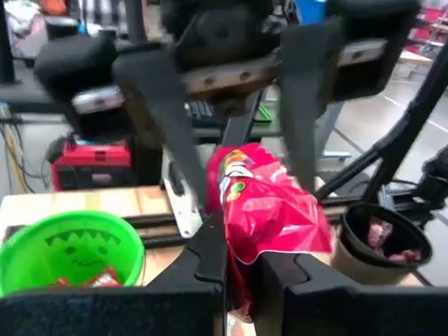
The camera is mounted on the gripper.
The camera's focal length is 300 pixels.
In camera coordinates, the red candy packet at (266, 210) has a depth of 3.3 inches.
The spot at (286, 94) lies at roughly 5.5 inches from the camera.
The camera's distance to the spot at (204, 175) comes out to 4.8 inches.
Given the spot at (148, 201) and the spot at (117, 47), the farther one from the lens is the spot at (148, 201).
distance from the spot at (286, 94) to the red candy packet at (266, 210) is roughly 2.9 inches
